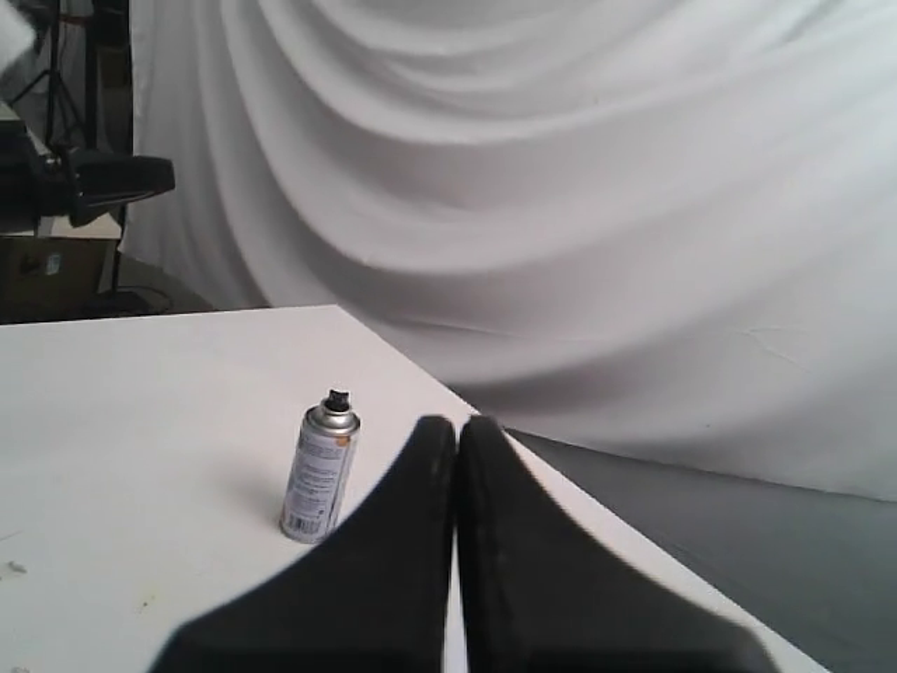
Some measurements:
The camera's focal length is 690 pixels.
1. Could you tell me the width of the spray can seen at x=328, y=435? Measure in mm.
My estimate is 57 mm.
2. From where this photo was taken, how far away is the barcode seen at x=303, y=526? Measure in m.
It's 0.731 m away.
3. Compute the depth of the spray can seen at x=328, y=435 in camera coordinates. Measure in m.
Depth: 0.701 m.
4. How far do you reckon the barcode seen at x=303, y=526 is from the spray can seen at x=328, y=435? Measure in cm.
Best guess: 11.0 cm.
